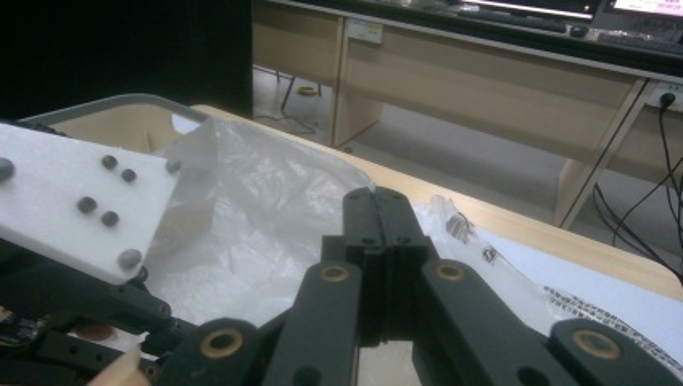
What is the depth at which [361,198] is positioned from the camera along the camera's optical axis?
11.5 centimetres

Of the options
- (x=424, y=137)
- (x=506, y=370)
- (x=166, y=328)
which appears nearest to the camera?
(x=506, y=370)

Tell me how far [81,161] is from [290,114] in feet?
7.469

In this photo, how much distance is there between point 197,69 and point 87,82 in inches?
14.81

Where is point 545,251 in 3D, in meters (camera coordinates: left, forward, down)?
(-0.254, 0.433, 0.073)

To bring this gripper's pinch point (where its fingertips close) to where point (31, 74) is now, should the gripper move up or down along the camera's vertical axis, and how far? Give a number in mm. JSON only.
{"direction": "up", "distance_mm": 350}

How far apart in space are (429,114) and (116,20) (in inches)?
49.81

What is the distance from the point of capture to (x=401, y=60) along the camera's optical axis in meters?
1.573

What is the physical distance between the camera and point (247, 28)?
4.785ft

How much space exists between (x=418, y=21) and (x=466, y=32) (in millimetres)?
199

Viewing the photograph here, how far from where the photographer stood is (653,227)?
162.8cm

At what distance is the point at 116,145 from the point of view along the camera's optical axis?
42.9 centimetres

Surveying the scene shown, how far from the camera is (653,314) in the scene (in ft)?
1.106

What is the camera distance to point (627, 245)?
4.961ft

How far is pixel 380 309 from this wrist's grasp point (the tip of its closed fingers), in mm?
37

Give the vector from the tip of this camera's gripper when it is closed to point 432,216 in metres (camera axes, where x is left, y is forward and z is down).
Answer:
(-0.086, 0.251, 0.017)

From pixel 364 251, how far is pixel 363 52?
1.708 meters

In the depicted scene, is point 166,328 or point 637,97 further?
point 637,97

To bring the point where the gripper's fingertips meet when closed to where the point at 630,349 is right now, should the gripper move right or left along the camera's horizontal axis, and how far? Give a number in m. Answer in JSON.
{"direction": "right", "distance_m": 0.034}

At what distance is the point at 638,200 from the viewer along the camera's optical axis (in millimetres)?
1760

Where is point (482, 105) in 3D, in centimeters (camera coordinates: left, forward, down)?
(-60.8, 150.2, -37.9)

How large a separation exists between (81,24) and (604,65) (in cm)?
161.8

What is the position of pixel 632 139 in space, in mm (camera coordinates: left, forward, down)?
(-1075, 1282, -201)

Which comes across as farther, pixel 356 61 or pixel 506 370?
pixel 356 61

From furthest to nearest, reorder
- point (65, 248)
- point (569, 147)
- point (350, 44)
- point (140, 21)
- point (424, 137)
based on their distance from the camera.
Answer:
point (424, 137), point (350, 44), point (569, 147), point (140, 21), point (65, 248)

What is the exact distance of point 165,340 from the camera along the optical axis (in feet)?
0.571

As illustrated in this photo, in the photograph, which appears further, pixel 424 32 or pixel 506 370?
pixel 424 32
